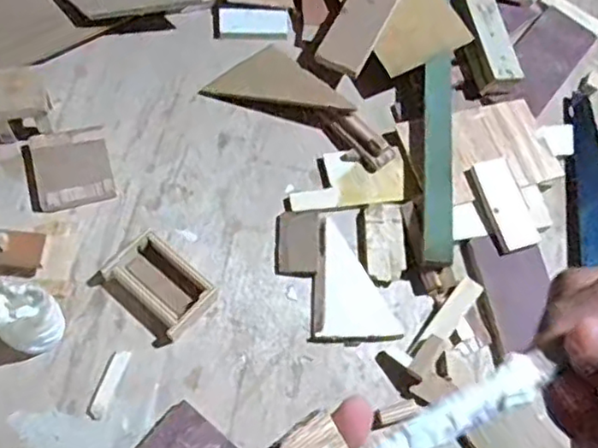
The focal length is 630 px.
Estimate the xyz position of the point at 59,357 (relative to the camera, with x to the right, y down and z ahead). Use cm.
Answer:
(-27.2, 15.2, 71.3)

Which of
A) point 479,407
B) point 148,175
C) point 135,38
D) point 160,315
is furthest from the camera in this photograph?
point 135,38

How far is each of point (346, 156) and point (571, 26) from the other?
0.47 meters

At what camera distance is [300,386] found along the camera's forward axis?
747mm

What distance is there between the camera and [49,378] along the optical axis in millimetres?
703

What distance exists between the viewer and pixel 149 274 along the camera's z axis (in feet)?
2.50

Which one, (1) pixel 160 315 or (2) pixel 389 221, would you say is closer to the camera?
(1) pixel 160 315

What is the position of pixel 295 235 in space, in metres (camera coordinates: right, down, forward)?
(-0.005, 0.015, 0.814)

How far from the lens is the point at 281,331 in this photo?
0.77 metres

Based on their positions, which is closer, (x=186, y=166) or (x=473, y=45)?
(x=186, y=166)

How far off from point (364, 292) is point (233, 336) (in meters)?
0.17

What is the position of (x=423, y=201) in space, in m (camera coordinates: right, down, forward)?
(0.162, -0.029, 0.825)

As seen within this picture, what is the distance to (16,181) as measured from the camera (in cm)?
80.0

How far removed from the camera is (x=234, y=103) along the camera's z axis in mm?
888

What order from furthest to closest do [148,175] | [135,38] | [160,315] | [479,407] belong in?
[135,38]
[148,175]
[160,315]
[479,407]

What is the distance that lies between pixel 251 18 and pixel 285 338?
1.581 feet

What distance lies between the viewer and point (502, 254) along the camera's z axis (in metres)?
0.82

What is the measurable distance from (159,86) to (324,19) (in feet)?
0.86

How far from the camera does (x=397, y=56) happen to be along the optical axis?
885 millimetres

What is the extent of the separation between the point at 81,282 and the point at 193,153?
8.82 inches

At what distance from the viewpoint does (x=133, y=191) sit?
81.1 centimetres

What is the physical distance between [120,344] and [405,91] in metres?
0.53

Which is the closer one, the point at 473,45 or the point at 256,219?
the point at 256,219
